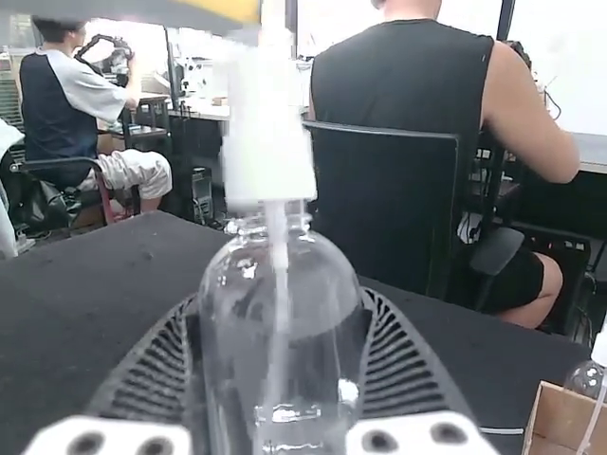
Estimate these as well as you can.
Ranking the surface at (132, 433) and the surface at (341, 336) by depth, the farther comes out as the surface at (341, 336).
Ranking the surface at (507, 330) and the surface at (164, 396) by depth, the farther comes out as the surface at (507, 330).
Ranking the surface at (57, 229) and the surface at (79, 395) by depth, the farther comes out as the surface at (57, 229).
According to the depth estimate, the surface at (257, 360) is 10 centimeters from the camera.
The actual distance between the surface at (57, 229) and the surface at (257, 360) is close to 194 centimeters.
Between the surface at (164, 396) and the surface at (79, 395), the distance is 39 centimeters.
